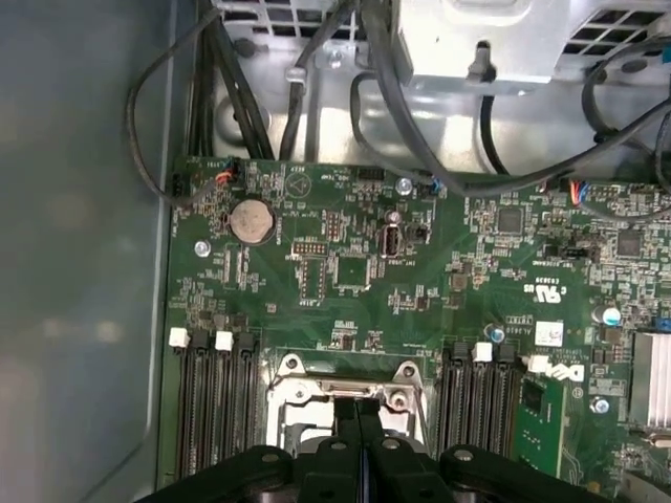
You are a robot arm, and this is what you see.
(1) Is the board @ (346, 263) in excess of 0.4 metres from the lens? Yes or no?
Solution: No
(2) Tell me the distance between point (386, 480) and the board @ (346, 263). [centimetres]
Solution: 11.4 centimetres
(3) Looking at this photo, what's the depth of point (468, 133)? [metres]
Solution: 0.211 metres
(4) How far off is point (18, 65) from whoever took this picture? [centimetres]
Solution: 10.2 centimetres
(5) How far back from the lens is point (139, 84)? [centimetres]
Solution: 16.0 centimetres
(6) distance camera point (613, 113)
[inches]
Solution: 8.3 inches
